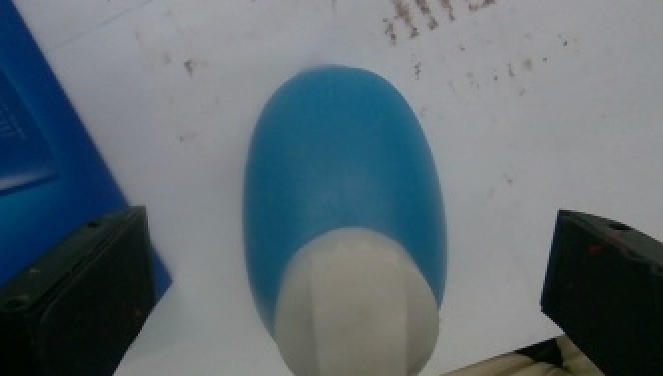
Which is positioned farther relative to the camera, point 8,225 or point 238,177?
point 238,177

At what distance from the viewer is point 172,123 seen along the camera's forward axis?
252mm

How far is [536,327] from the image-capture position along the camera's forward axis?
11.97 inches

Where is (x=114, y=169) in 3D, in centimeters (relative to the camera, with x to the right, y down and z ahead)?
(-13.2, -1.2, 25.6)

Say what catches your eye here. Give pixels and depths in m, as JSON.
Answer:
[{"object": "bottle", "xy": [344, 227], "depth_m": 0.092}]

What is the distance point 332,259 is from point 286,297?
1.2 cm

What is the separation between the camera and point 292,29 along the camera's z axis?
0.799 ft

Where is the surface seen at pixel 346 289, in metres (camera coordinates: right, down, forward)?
(0.003, 0.018, 0.079)

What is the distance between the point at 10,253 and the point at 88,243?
4.92 inches

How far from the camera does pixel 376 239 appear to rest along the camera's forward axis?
88mm

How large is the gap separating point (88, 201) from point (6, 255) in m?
0.064

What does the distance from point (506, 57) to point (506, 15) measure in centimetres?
2.3

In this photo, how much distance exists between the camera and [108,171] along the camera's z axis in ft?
0.837

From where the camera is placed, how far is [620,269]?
0.257 ft

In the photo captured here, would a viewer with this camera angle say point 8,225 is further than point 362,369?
Yes

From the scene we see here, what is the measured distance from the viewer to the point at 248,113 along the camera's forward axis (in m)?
0.254

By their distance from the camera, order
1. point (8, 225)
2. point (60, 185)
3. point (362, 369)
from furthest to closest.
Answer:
point (60, 185)
point (8, 225)
point (362, 369)

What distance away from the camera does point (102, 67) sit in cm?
24.1
